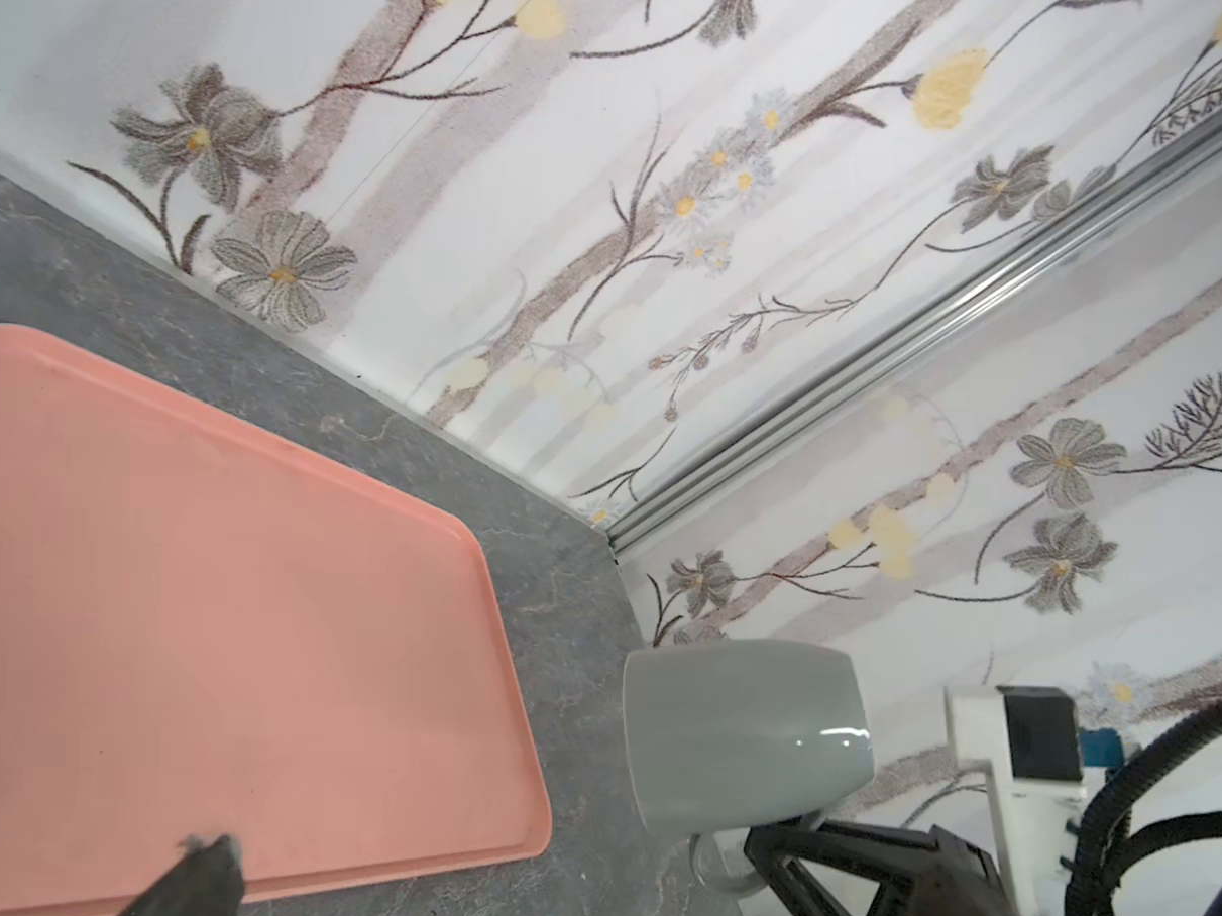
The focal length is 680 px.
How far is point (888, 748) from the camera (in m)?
0.757
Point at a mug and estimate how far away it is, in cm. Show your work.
Location: (748, 741)
Edges: (631, 780), (869, 747)
Apparent size = sqrt((869 - 631)^2 + (780 - 747)^2) = 240 px
Real size ≈ 10.3 cm
Depth = focal length * real size / apparent size = 680 * 10.3 / 240 = 29.2 cm
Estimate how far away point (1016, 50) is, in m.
0.630
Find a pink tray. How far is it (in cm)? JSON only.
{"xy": [197, 633], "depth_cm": 34.8}
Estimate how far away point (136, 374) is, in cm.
38.7
